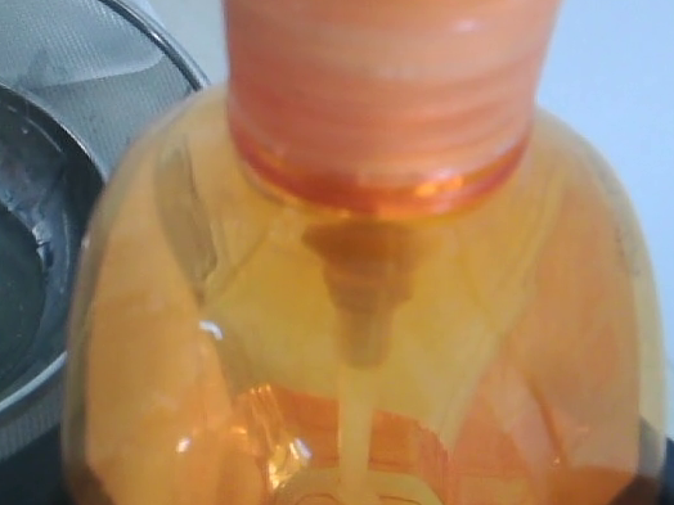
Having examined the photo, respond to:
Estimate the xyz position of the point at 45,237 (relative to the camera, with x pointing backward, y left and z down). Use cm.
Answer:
(-24.0, 10.7, -0.6)

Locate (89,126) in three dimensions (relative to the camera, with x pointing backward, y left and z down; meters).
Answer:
(-0.261, 0.100, -0.051)

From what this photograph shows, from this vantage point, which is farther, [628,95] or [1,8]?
[628,95]

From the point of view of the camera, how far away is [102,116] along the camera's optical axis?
26.4 centimetres

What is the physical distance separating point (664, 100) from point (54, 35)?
1.001 ft

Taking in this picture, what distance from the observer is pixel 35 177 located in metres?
0.24

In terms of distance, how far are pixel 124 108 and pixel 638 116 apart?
275 mm

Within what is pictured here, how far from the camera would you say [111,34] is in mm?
270

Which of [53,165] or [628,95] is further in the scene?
[628,95]

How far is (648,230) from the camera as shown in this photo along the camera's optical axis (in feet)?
1.26

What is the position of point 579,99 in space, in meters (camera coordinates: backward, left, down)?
(-0.372, -0.145, -0.092)

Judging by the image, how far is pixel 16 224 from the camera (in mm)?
238

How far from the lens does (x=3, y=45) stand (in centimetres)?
25.2

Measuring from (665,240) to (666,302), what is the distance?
1.78 inches

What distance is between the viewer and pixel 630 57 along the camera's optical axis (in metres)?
0.34

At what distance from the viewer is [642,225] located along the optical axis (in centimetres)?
38.6

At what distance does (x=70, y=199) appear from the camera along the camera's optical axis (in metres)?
0.24

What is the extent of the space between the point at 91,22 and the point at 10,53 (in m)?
0.03

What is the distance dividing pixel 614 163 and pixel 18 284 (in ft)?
1.06

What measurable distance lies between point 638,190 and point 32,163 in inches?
12.77
